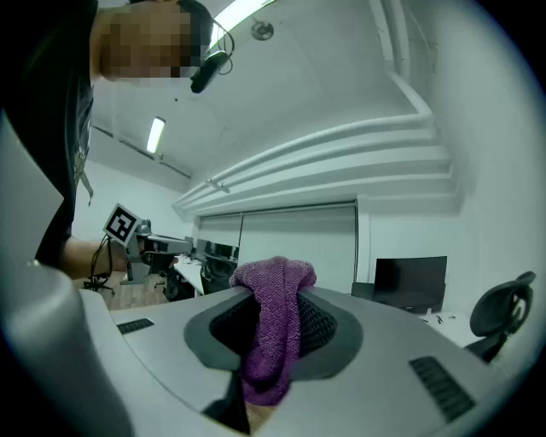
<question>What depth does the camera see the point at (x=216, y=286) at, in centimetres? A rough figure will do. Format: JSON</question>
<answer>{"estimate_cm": 77}</answer>
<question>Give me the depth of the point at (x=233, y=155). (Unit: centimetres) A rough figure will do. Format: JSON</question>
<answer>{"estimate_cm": 231}</answer>
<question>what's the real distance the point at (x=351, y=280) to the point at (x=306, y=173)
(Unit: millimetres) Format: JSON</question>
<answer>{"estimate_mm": 1206}</answer>
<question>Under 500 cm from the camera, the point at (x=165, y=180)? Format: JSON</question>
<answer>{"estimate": true}</answer>
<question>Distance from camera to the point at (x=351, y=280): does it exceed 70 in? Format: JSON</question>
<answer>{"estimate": false}</answer>
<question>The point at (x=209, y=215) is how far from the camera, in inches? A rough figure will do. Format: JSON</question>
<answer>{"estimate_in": 110}</answer>
